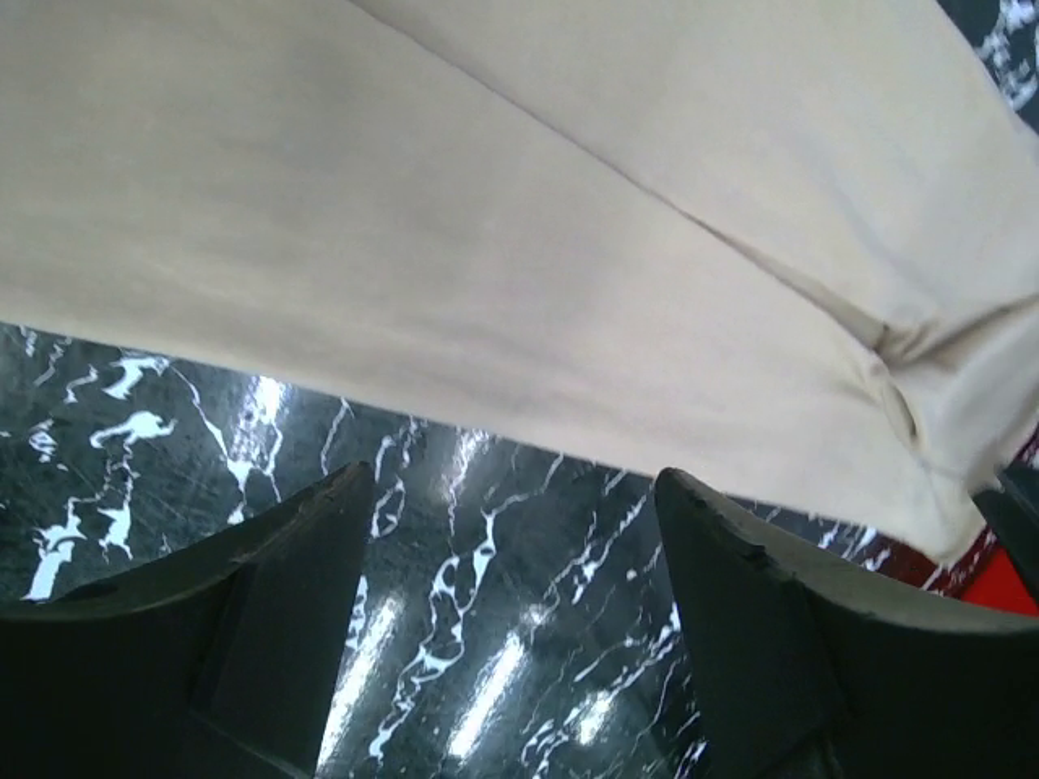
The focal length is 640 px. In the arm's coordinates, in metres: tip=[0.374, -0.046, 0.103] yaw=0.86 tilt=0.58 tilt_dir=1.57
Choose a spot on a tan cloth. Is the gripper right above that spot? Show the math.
Tan cloth: pixel (719, 239)
Going straight down, the gripper lands at: (404, 340)
Error right in the image ≈ 0.133 m
Error up in the image ≈ 0.021 m
Image right, in the arm's axes = (cos(yaw), sin(yaw)) = (cos(0.86), sin(0.86)) = (0.652, 0.758)
Image up, in the arm's axes = (-sin(yaw), cos(yaw)) = (-0.758, 0.652)
Move = error right × image right + error up × image up = 0.133 × (0.652, 0.758) + 0.021 × (-0.758, 0.652) = (0.071, 0.115) m
Goal = tip + move = (0.374, -0.046) + (0.071, 0.115) = (0.445, 0.069) m
Length of the move = √(0.071² + 0.115²) = 0.135 m
Lined up (within 0.02 m)? 0.135 ≥ 0.02, so no
